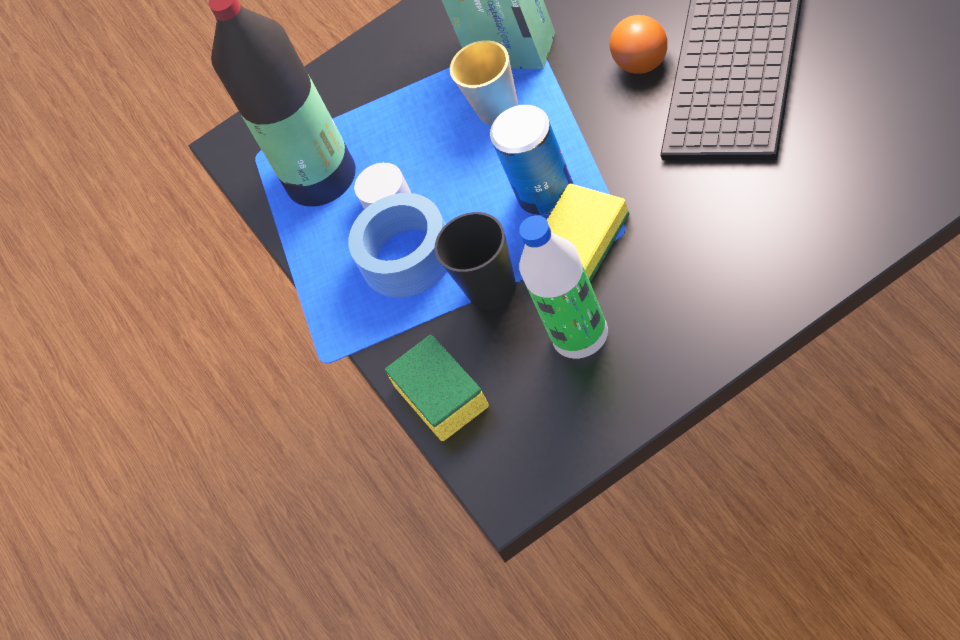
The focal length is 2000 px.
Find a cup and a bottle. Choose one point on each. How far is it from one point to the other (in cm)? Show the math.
Cup: pixel (485, 78), depth ≈ 233.4 cm
Bottle: pixel (280, 104), depth ≈ 219.3 cm
Gap in the image plane ≈ 23.0 cm
Depth gap = 233.4 − 219.3 = 14.1 cm
Total distance = √(gap in the image plane² + depth gap²) = √(23.0² + 14.1²) = 27.0 cm
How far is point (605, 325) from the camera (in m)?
2.118
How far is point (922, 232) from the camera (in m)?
2.086
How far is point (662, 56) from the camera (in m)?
2.282
